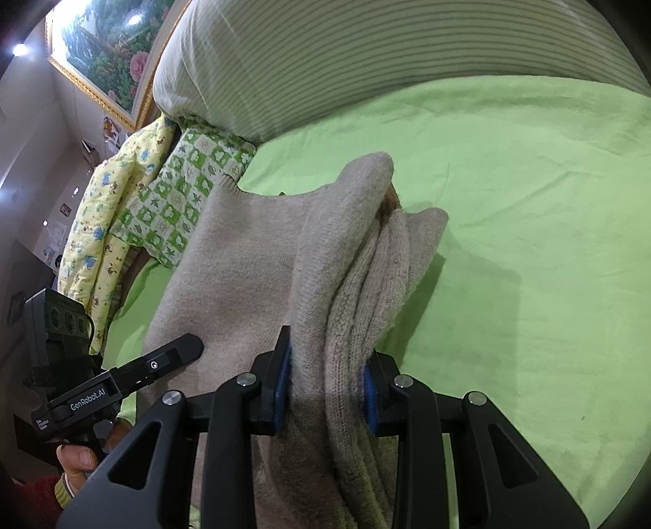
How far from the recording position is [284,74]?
280mm

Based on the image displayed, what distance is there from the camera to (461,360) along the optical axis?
0.143 meters

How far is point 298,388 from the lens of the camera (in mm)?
92

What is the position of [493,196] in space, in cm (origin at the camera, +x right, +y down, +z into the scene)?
(14.4, -6.1, 16.6)

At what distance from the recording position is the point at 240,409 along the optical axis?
66 millimetres

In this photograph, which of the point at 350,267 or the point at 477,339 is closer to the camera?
the point at 350,267

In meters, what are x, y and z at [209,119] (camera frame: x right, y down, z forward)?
(-0.239, -0.321, 0.428)

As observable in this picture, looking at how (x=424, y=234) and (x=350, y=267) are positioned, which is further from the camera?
(x=424, y=234)

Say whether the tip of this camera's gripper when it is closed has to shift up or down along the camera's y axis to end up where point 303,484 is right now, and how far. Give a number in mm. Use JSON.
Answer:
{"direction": "down", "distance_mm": 56}

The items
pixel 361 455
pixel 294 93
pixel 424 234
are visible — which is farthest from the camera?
pixel 294 93

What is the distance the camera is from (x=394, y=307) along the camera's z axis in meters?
0.109

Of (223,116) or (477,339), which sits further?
(223,116)

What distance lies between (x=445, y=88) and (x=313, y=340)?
0.295m

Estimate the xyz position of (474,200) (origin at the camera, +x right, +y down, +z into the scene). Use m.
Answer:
(0.129, -0.058, 0.177)

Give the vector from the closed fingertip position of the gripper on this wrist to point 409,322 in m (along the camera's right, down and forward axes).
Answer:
(0.065, 0.004, 0.049)

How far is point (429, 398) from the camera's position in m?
0.069

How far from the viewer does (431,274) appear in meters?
0.181

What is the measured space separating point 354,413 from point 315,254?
0.232ft

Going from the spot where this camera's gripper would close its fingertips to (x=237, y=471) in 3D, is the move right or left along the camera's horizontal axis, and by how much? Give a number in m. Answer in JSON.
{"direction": "left", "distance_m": 0.022}

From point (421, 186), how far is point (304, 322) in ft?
0.592

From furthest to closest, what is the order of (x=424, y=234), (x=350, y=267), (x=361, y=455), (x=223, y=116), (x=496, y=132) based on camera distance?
(x=223, y=116), (x=496, y=132), (x=424, y=234), (x=350, y=267), (x=361, y=455)

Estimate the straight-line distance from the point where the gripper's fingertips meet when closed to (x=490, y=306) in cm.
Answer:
11.9

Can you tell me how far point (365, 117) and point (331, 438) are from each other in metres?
0.342

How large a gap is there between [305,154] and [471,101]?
0.794ft

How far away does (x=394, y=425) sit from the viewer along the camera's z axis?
0.067 m

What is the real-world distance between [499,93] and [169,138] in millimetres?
662

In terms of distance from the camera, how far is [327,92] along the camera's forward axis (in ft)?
0.969
